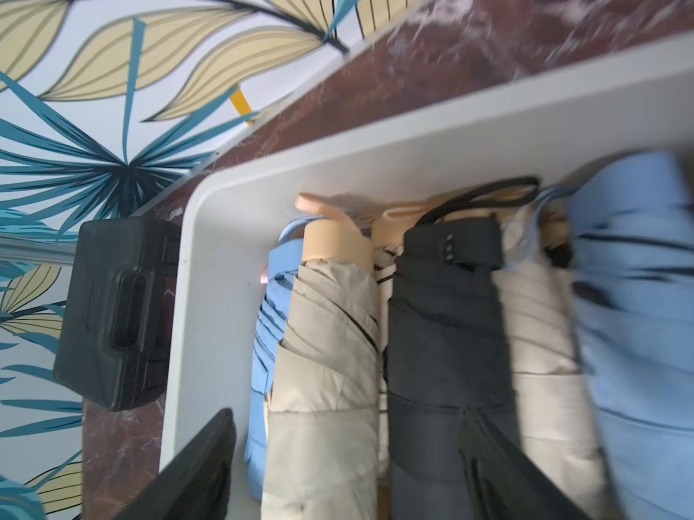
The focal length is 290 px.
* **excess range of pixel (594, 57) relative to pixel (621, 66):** 0.127 m
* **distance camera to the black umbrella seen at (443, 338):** 0.141 m
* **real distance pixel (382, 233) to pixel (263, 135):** 0.262 m
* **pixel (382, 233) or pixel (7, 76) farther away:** pixel (7, 76)
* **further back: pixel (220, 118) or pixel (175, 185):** pixel (175, 185)
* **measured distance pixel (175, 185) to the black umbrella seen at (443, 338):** 0.499 m
